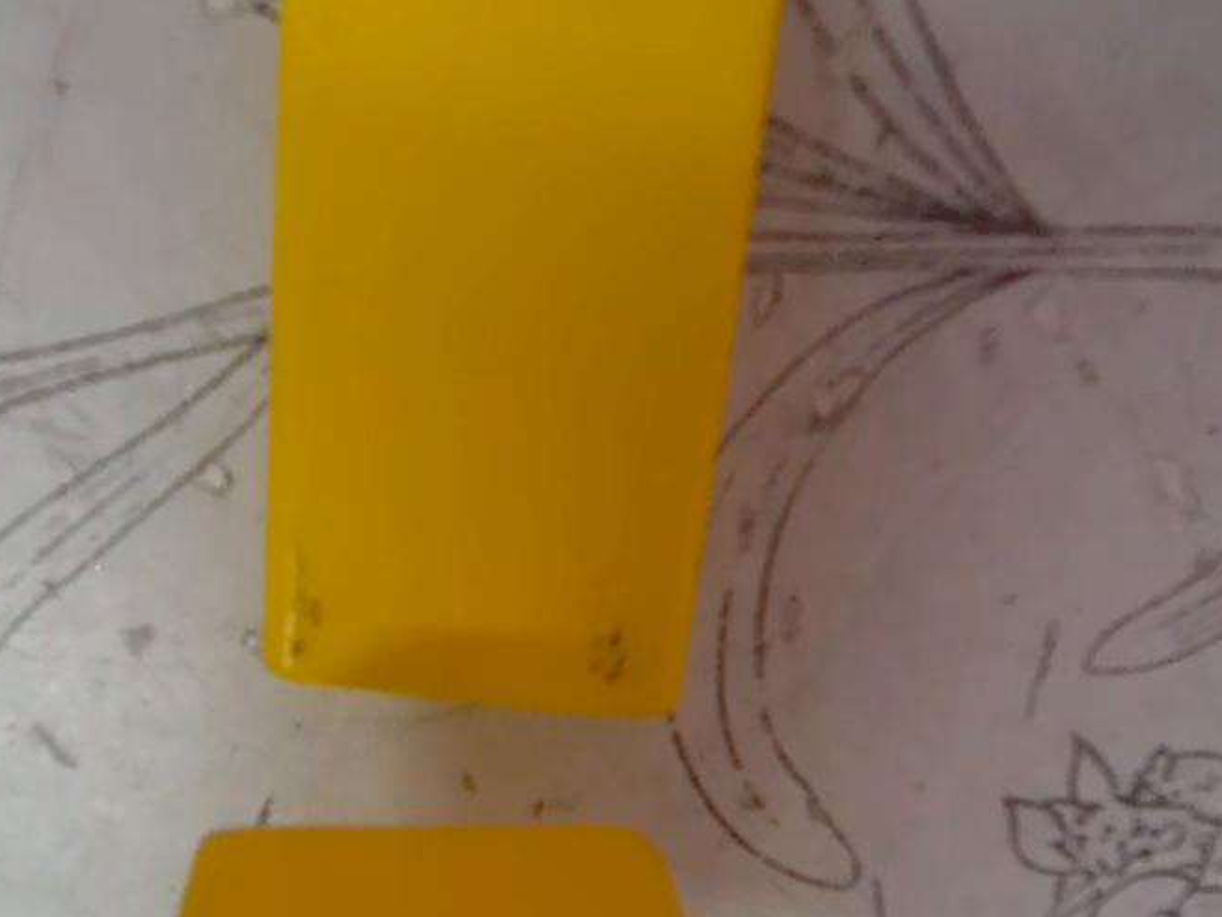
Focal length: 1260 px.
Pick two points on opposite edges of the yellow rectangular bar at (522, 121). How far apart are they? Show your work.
Real size ≈ 3.0 cm
Endpoints: (279, 110), (761, 133)
Size in pixels = √((761 − 279)² + (133 − 110)²) = 483 px
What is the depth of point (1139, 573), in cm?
9.9
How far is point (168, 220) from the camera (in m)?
0.094
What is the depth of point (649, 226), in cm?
7.9
